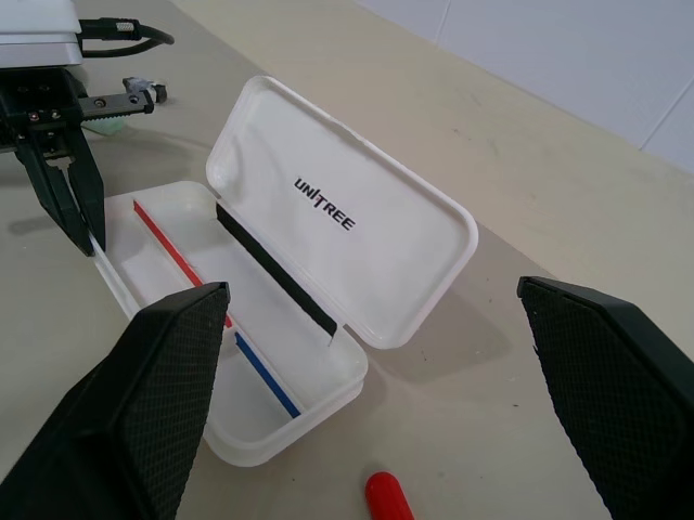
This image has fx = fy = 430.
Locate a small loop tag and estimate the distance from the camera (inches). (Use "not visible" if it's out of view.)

not visible

